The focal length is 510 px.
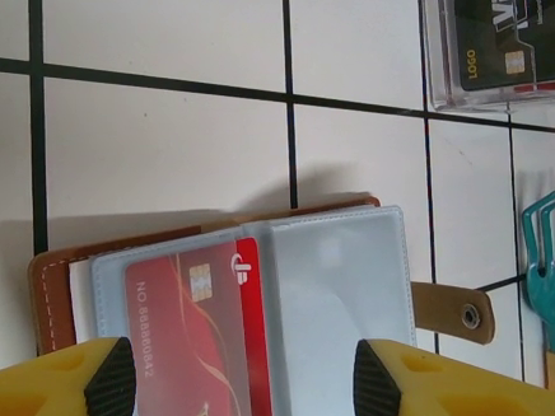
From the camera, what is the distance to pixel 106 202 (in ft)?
0.49

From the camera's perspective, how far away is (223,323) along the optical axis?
0.16m

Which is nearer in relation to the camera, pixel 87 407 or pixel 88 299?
pixel 87 407

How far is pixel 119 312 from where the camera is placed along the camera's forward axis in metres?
0.14

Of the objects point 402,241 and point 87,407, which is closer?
point 87,407

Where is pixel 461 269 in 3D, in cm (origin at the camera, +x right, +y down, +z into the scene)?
(10.2, 3.4, 29.2)

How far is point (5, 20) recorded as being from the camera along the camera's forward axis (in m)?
0.13

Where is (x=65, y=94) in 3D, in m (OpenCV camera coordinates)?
(-0.062, -0.033, 0.141)

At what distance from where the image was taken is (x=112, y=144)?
0.496ft

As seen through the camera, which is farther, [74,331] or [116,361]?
[74,331]

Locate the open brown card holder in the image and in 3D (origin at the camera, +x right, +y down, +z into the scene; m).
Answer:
[55, 284], at (-0.060, 0.021, 0.132)

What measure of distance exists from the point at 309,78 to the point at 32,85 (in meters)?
0.11

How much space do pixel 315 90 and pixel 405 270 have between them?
0.08 m

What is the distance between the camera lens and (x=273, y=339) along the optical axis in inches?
7.04

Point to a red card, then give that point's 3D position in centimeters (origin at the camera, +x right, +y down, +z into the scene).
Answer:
(194,367), at (-2.5, 4.8, 15.4)

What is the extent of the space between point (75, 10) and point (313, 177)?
11.2 centimetres

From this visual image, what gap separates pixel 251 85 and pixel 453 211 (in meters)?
0.15

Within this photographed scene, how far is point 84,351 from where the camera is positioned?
8.3 cm

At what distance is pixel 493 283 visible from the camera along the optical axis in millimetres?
317
